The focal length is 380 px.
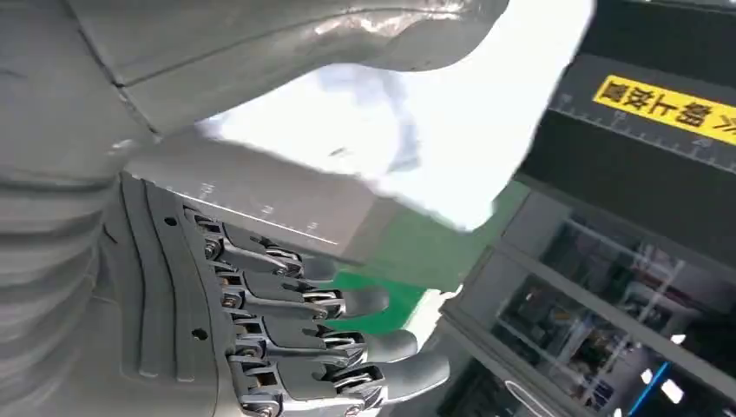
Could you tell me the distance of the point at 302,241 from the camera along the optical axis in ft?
1.069

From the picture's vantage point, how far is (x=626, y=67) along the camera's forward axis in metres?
0.270

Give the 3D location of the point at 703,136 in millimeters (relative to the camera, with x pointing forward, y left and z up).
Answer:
(234, -210, 47)

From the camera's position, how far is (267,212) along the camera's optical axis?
0.284m

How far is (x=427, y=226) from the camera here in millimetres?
537

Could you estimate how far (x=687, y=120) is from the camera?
0.241 metres

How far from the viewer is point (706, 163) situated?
229 millimetres

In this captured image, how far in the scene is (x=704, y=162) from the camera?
0.753 ft

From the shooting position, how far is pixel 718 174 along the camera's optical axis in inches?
8.83

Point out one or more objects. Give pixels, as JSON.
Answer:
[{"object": "parcel", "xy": [390, 129]}]

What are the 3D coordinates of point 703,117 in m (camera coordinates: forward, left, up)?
(0.237, -0.213, 0.060)
